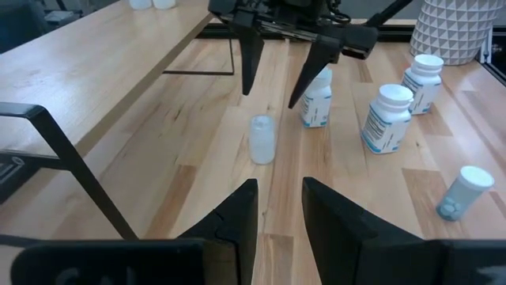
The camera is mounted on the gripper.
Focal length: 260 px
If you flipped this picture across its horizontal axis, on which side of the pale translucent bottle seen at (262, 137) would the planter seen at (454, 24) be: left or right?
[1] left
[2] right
[2] right
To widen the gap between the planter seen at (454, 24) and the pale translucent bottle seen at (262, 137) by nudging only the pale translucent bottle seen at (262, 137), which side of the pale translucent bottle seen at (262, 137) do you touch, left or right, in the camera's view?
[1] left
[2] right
[2] right
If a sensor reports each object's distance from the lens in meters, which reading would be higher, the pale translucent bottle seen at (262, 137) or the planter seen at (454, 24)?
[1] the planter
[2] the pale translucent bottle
[1] the planter
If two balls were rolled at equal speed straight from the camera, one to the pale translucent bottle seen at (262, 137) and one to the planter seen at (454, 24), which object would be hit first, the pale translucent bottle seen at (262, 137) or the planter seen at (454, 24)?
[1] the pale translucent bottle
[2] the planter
[1] the pale translucent bottle
